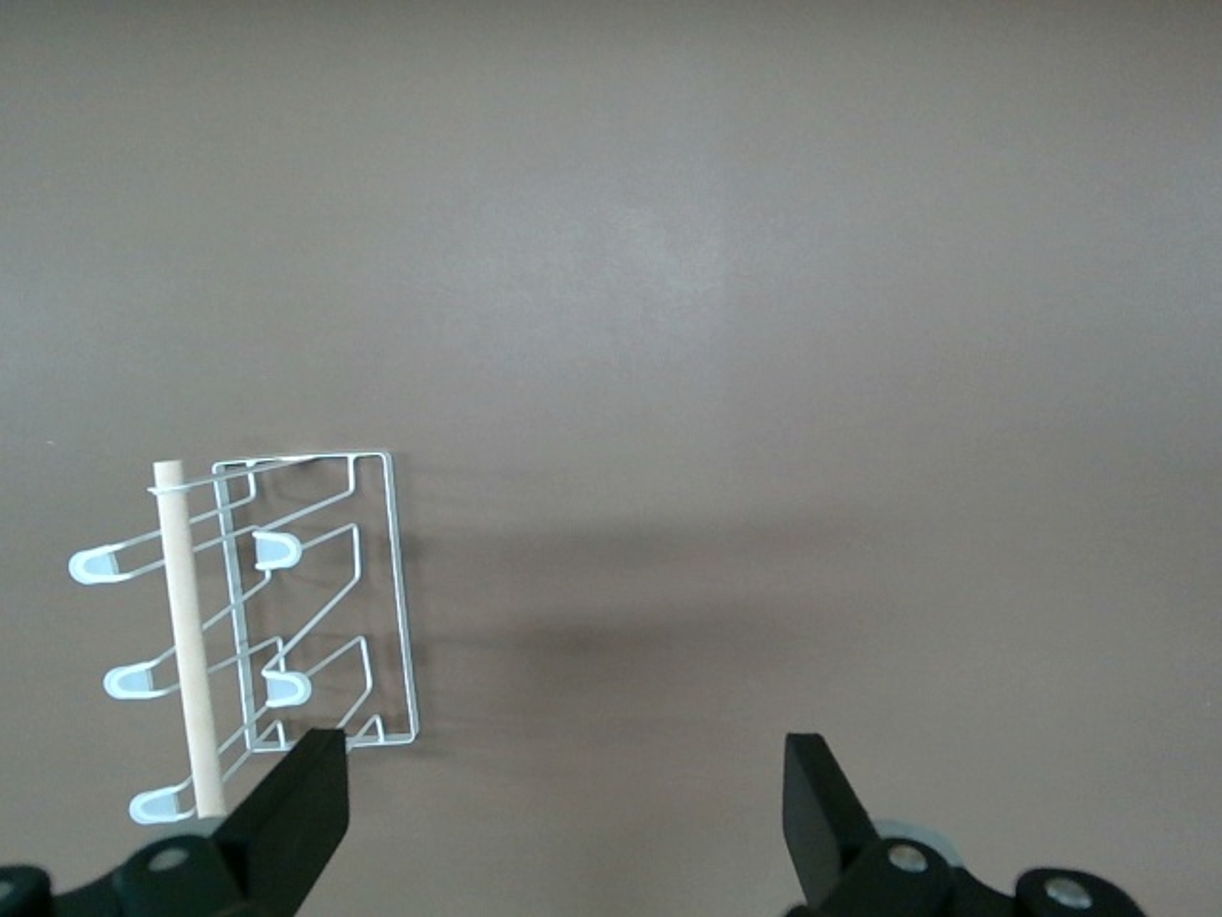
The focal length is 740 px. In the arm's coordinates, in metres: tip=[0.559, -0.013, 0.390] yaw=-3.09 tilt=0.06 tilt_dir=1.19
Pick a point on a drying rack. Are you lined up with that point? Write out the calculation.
Drying rack: at (291, 682)
Going straight down, the gripper lands at: (616, 476)
Gap right in the picture ≈ -0.185 m
Gap up in the picture ≈ -0.094 m
Picture right, in the arm's axes = (cos(yaw), sin(yaw)) = (cos(-3.09), sin(-3.09)) = (-0.999, -0.052)
Picture up, in the arm's axes = (-sin(yaw), cos(yaw)) = (0.052, -0.999)
Move = gap right × picture right + gap up × picture up = -0.185 × (-0.999, -0.052) + (-0.094) × (0.052, -0.999) = (0.180, 0.104) m
Target = tip + move = (0.559, -0.013) + (0.180, 0.104) = (0.739, 0.091) m
Distance to move = √(0.180² + 0.104²) = 0.208 m
Lined up (within 0.02 m)? 0.208 ≥ 0.02, so no
